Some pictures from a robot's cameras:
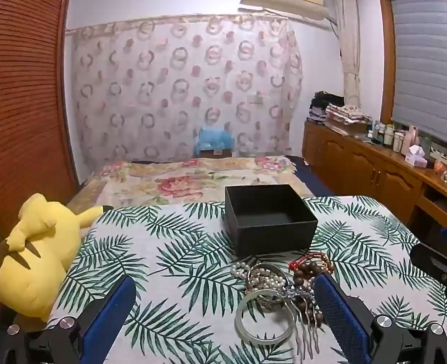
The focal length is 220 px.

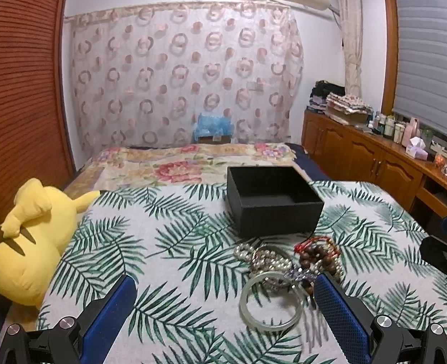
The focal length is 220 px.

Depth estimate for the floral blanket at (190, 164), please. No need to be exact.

The camera is separated from the floral blanket at (190, 164) by 50 inches.

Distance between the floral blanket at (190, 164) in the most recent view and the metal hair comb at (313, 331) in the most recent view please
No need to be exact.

The distance of the floral blanket at (190, 164) in the most recent view from the metal hair comb at (313, 331) in the most recent view is about 46 inches.

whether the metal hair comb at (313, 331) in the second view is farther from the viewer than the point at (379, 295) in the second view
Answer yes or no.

No

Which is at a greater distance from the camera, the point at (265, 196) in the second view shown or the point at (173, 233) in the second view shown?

Comparing the point at (265, 196) in the second view shown with the point at (173, 233) in the second view shown, the object at greater depth is the point at (265, 196) in the second view shown.

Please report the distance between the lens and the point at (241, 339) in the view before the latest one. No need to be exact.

The distance between the lens and the point at (241, 339) in the view before the latest one is 8 inches.

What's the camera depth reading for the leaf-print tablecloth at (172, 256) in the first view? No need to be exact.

The camera is separated from the leaf-print tablecloth at (172, 256) in the first view by 12 inches.

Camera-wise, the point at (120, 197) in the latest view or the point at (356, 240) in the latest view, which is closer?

For the point at (120, 197) in the latest view versus the point at (356, 240) in the latest view, closer to the camera is the point at (356, 240) in the latest view.

